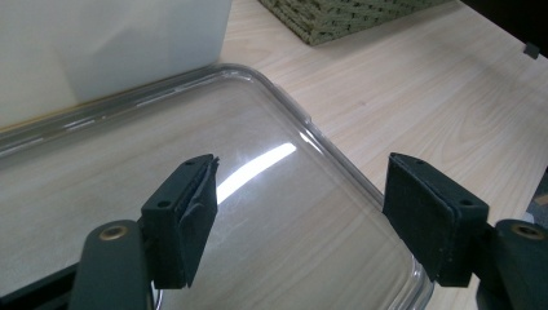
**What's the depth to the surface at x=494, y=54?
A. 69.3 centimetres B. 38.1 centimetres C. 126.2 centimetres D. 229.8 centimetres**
B

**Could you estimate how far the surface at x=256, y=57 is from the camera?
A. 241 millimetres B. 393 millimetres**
A

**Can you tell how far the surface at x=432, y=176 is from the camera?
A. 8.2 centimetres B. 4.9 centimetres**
A

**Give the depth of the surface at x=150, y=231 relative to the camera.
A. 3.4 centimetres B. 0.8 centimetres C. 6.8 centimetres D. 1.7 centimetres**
C

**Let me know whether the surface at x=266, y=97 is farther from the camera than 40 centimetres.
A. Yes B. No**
B

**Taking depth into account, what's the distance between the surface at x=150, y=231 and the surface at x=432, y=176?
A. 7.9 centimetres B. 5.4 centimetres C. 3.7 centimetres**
A

